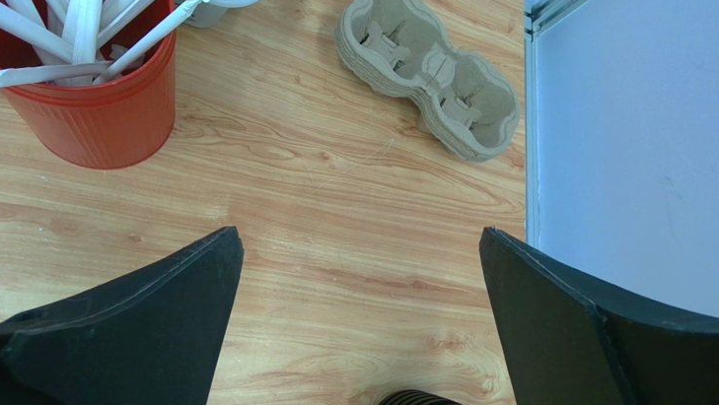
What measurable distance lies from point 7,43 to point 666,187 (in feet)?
1.847

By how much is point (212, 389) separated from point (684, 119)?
516mm

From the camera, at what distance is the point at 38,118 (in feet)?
0.812

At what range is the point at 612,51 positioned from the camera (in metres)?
0.519

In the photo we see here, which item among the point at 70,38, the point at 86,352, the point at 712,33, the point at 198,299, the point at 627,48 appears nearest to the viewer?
the point at 86,352

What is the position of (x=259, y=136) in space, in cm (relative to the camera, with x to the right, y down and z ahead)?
(-9.4, -6.3, 40.0)

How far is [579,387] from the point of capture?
0.084 m

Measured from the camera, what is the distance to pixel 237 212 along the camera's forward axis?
37.9cm

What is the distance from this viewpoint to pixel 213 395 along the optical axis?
34.5cm

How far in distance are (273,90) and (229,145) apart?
7.3 centimetres

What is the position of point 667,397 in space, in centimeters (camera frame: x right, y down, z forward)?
(4.4, 2.8, 6.1)

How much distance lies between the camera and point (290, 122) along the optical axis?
41.5 centimetres

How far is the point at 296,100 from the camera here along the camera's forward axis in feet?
1.386

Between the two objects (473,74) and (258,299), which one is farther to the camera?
(473,74)

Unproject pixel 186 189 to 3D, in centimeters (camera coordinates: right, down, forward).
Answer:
(-14.8, -1.1, 36.6)

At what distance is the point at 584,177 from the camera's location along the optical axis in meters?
0.525

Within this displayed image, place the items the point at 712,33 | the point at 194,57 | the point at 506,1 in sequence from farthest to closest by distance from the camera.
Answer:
1. the point at 506,1
2. the point at 712,33
3. the point at 194,57

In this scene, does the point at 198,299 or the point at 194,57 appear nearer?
the point at 198,299

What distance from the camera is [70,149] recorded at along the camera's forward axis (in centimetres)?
29.6

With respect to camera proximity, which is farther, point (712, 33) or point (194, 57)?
point (712, 33)

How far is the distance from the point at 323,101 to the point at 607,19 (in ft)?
1.301

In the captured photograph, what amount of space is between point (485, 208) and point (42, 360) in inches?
18.65

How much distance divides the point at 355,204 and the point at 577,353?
347mm
